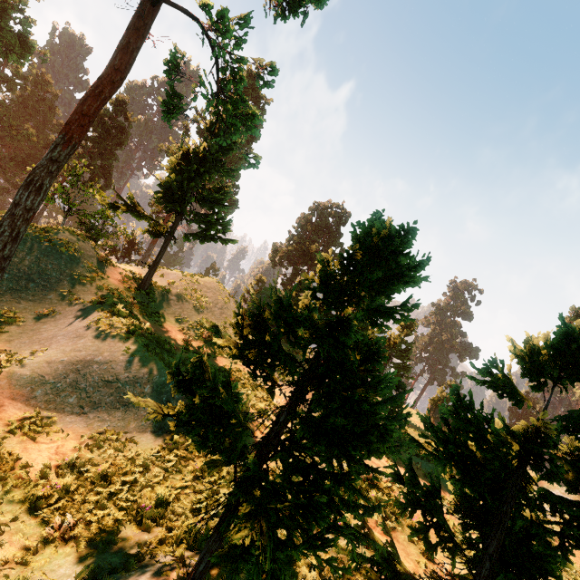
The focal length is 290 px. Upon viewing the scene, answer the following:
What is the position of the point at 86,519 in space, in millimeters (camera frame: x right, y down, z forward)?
(-4190, 4731, 5973)

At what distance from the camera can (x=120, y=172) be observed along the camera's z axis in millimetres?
73812

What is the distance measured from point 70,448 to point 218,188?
570 inches

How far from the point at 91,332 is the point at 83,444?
171 inches

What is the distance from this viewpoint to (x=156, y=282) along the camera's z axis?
18.6m

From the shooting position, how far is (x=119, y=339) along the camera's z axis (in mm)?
10773

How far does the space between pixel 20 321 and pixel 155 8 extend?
12.4 metres

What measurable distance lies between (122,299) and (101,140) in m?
37.5

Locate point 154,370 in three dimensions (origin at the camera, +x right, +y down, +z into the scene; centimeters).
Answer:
(-464, 274, 992)

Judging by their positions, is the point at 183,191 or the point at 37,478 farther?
the point at 183,191

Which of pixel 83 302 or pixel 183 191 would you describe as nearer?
pixel 83 302

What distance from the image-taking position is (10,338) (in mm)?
10812

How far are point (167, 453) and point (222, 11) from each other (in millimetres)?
13334

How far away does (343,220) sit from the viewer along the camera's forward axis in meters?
45.7

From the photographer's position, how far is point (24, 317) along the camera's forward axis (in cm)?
1193

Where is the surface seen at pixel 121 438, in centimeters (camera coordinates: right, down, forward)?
(-490, 432, 846)

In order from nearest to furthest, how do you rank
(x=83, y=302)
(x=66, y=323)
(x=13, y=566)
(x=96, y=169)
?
(x=13, y=566)
(x=66, y=323)
(x=83, y=302)
(x=96, y=169)

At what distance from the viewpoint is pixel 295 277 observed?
4266 centimetres

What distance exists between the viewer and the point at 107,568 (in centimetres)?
497

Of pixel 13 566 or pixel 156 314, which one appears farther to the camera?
pixel 156 314

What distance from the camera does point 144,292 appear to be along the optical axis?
16672mm

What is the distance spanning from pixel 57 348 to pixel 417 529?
11.7 m

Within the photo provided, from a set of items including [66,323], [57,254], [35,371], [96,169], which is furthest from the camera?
[96,169]
